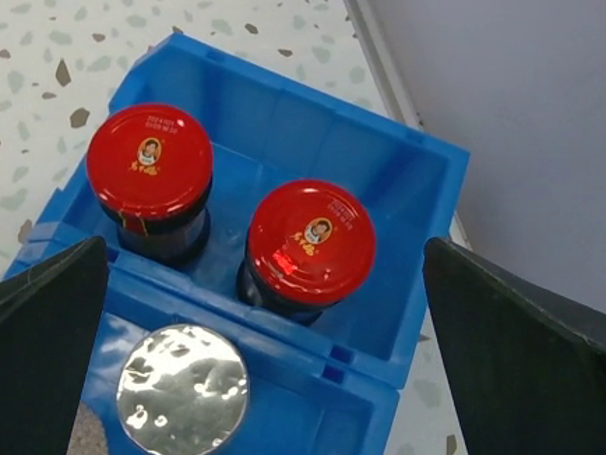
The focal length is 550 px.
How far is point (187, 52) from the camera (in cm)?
34.6
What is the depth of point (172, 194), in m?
0.282
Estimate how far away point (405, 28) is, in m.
0.518
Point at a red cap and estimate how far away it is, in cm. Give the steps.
Pixel: (312, 240)
Edges: (267, 197), (357, 287)
Size in the image = sqrt((357 - 267)^2 + (287 - 197)^2) = 127 px
True size ≈ 6.5 cm
Depth = focal length * true size / size in the image = 550 * 6.5 / 127 = 28.1 cm
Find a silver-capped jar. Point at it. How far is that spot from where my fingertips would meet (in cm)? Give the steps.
Where the fingertips would meet: pixel (264, 252), depth ≈ 14.9 cm
Silver-capped jar: pixel (182, 397), depth ≈ 23.3 cm
Forward = object depth - fingertip depth = 23.3 - 14.9 = 8.4 cm
Right of the fingertips ≈ -3.6 cm
Down from the fingertips ≈ 7.2 cm
Straight-line distance = sqrt(forward^2 + right^2 + down^2) = sqrt(8.4^2 + (-3.6)^2 + 7.2^2) = 11.6 cm
